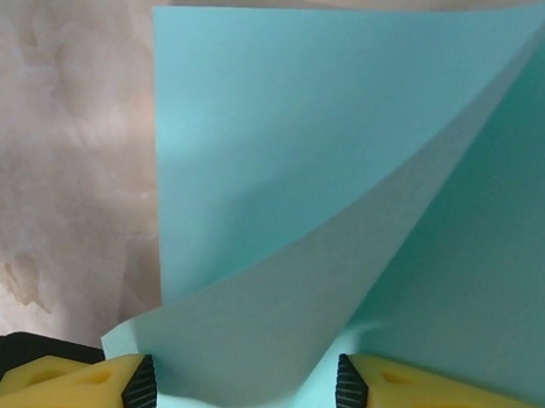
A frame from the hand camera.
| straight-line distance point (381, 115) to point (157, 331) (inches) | 2.4 |
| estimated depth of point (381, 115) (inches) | 3.2 |
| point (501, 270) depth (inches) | 2.9 |
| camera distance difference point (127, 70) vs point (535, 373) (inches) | 1.9 |
